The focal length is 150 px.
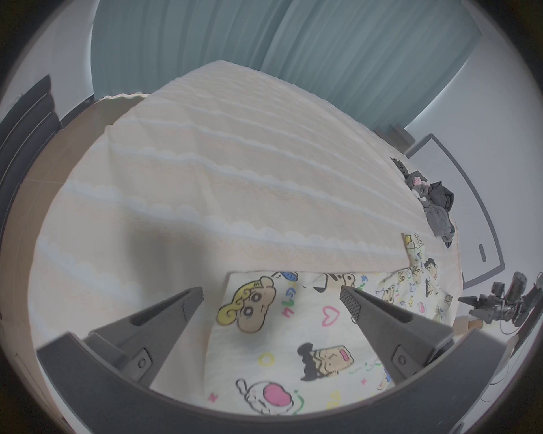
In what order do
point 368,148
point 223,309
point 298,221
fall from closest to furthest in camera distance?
point 223,309, point 298,221, point 368,148

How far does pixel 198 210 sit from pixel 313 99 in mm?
865

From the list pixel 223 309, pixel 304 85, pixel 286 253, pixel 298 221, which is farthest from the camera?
pixel 304 85

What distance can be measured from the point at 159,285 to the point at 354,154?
0.524 meters

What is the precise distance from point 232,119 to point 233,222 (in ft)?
0.711

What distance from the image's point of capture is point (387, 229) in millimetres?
260

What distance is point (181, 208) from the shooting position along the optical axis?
0.420 feet

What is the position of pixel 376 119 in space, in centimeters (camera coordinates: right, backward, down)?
(112.9, -118.0, -105.0)

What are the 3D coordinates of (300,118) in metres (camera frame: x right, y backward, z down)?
(0.086, -0.373, -0.288)

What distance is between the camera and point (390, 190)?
397mm

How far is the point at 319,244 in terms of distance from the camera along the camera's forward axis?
16.9 centimetres

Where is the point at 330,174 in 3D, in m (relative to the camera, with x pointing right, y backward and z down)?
(0.114, -0.264, -0.082)

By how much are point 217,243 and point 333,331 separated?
0.146 metres

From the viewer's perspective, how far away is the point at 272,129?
27.2 cm

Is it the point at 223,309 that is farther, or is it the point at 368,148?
the point at 368,148

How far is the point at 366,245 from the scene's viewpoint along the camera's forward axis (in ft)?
0.669

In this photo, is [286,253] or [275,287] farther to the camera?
[286,253]

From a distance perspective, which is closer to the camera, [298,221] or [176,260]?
[176,260]

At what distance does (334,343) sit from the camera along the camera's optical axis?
112 millimetres

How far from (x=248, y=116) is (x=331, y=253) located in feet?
0.990

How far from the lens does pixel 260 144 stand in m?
0.229

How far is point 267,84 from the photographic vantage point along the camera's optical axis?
492 millimetres

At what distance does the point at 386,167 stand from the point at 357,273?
58.0cm
